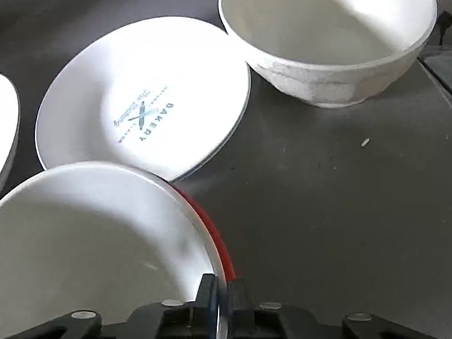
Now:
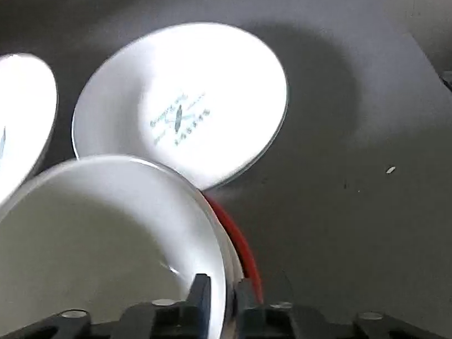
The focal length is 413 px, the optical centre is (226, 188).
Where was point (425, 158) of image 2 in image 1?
[399, 128]
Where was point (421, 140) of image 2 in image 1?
[393, 110]
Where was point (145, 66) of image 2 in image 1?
[104, 67]
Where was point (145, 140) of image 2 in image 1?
[109, 140]
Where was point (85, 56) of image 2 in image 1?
[44, 65]
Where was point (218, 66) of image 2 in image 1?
[178, 58]
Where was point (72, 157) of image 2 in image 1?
[39, 165]
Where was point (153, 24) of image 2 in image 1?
[111, 26]
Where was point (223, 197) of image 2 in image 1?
[193, 188]
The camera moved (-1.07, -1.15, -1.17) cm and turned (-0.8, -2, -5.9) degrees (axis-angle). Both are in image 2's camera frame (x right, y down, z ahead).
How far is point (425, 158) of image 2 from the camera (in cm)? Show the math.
Same point in image 1: (399, 128)
Lens distortion: too large to triangulate
Estimated depth ≈ 28.9 cm
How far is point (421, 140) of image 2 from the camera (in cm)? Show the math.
Same point in image 1: (393, 110)
Lens distortion: too large to triangulate
Estimated depth ≈ 29.6 cm
